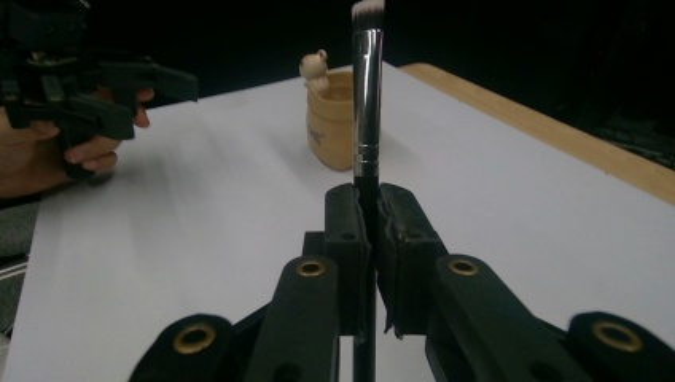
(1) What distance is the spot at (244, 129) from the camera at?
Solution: Roughly 43.0 centimetres.
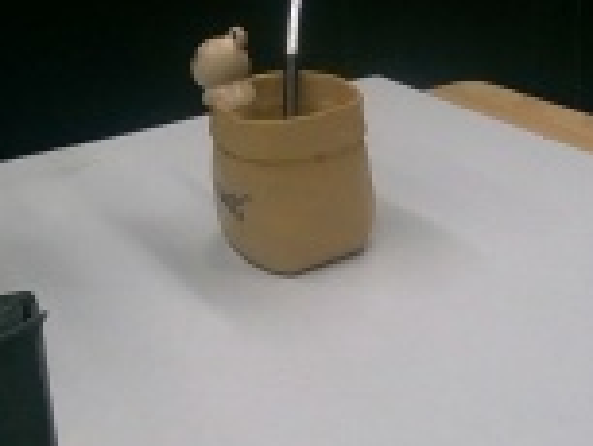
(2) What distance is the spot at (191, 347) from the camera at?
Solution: Roughly 35.3 centimetres.
